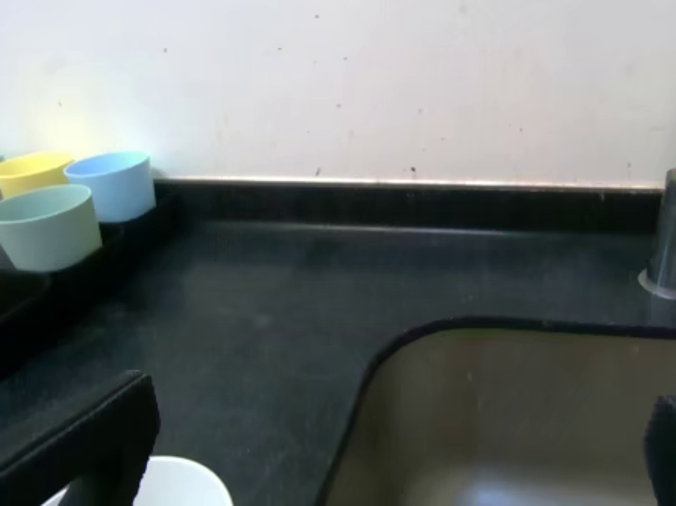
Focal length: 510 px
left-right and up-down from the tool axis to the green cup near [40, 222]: Left by 29.4 centimeters, down by 10.9 centimeters.
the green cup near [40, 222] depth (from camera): 40.2 centimeters.
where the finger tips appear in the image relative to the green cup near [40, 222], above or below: Below.
